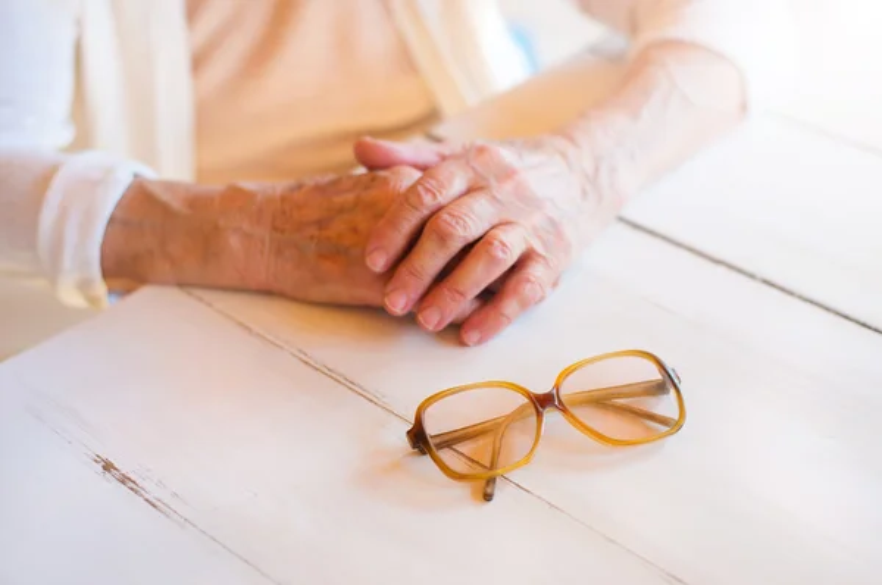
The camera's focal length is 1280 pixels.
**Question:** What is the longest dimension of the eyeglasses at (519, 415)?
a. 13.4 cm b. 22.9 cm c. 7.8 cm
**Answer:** a

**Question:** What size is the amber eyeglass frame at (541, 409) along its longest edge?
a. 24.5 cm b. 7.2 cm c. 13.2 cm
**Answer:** c

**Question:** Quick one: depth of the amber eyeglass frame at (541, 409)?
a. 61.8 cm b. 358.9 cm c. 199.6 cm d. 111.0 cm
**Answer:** a

